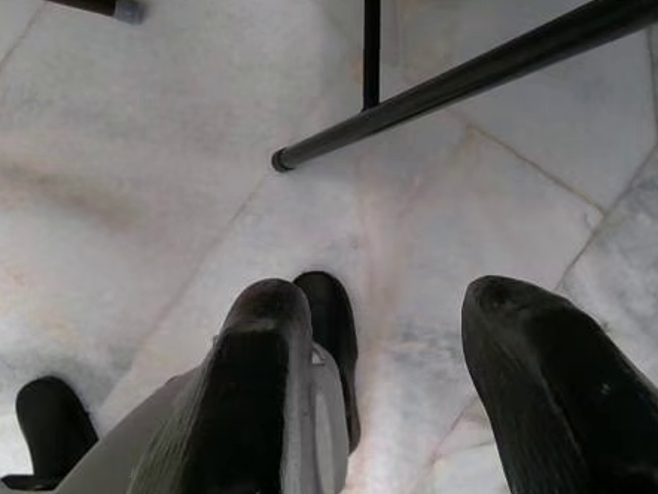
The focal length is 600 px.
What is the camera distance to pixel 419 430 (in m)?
0.651

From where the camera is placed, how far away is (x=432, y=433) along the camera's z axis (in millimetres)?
650

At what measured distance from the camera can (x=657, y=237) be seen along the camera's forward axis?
2.115 ft

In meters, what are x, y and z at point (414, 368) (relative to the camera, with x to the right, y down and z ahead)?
(0.093, 0.132, 0.652)

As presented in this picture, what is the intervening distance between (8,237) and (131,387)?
0.736ft

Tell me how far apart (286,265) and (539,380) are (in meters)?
0.598

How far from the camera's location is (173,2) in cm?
68.0

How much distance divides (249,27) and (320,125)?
0.137 m

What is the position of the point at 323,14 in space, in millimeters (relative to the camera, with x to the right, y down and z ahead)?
(-5, -256, 667)

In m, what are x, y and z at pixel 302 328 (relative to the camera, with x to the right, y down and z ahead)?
(-0.004, 0.012, 0.087)

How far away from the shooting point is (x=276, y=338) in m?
0.074

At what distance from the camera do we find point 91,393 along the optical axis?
67.4 cm

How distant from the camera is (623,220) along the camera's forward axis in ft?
2.121

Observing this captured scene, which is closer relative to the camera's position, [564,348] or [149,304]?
[564,348]

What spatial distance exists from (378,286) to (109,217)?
0.312 m

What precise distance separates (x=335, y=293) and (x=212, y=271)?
141mm

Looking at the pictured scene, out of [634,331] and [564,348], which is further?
[634,331]

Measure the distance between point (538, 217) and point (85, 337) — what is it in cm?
51.8

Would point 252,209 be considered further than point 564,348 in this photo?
Yes

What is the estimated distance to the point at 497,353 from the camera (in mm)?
83

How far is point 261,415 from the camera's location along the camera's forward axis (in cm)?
6.2
